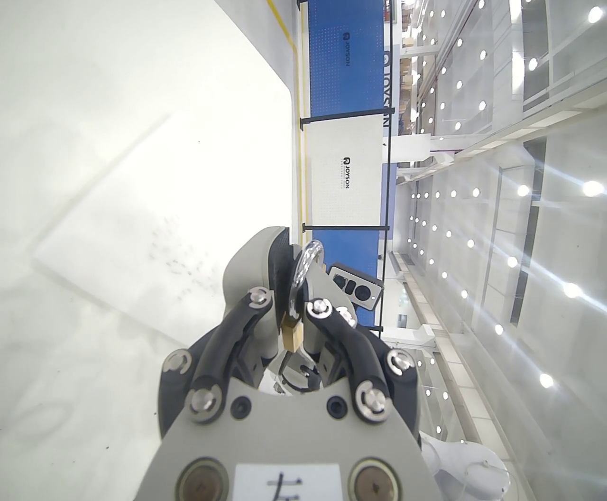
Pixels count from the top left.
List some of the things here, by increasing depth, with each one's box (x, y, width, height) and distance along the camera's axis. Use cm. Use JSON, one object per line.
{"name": "blue partition panel", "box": [308, 0, 76, 117], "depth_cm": 241.1}
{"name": "white partition panel", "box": [305, 115, 78, 110], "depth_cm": 280.3}
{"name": "blue partition panel", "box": [313, 230, 65, 96], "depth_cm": 301.8}

